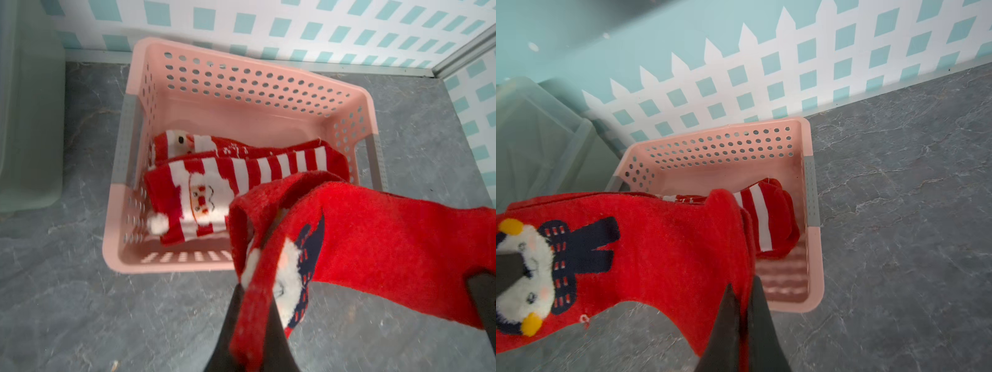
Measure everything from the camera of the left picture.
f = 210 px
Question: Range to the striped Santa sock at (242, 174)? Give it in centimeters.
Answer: 23.1 centimeters or so.

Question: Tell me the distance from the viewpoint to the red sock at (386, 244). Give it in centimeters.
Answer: The red sock at (386, 244) sits about 14.9 centimeters away.

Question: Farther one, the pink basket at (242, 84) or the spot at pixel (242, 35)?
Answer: the spot at pixel (242, 35)

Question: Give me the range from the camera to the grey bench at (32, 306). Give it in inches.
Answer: 8.2 inches, roughly.

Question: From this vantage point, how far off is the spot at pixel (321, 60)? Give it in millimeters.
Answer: Looks like 423 millimeters.

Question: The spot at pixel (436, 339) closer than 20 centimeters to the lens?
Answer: No

